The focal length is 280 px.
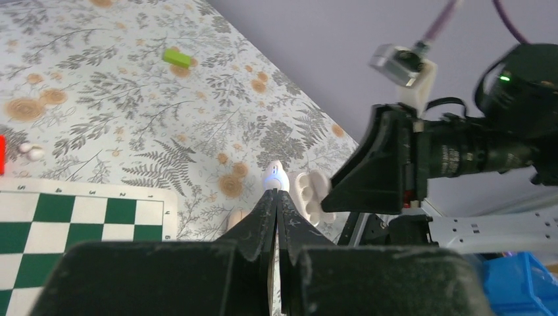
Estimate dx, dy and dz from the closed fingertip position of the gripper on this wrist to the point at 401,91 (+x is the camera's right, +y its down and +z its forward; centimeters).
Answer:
(11.5, -8.3, 11.1)

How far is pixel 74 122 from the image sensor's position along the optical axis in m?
0.419

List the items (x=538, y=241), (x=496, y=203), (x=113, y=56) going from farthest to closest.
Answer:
(x=496, y=203) → (x=113, y=56) → (x=538, y=241)

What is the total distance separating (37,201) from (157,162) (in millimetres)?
157

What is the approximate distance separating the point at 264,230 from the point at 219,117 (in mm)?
502

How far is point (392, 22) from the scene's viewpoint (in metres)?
0.604

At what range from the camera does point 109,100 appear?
0.464 meters

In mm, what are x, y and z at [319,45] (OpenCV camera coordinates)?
(97, -287, 702)

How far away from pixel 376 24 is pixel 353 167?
1.492 feet

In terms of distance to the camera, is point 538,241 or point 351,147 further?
point 351,147

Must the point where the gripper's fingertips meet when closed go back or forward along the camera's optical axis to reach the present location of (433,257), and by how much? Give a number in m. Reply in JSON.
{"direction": "back", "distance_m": 0.116}

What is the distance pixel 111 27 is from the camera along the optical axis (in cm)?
53.6

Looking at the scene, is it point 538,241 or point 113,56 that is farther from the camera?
point 113,56

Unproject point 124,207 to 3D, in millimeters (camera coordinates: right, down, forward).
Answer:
(-221, 65, 398)

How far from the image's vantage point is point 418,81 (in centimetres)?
24.7

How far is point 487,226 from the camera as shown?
1.472 ft

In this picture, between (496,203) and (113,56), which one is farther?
(496,203)

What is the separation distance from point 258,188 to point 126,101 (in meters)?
0.276

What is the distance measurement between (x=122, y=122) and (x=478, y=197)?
0.854 metres

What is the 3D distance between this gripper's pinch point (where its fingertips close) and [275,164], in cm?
1.8

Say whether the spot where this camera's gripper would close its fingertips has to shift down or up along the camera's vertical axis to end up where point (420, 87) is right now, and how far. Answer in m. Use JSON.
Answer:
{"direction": "up", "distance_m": 0.084}

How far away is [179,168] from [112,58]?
0.788 ft

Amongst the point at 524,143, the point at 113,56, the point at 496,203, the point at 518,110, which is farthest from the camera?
the point at 496,203

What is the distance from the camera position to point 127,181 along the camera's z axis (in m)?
0.418

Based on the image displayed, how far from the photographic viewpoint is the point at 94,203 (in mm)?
381

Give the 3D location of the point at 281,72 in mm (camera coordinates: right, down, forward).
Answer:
(4, -235, 749)

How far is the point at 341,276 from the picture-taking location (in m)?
0.031
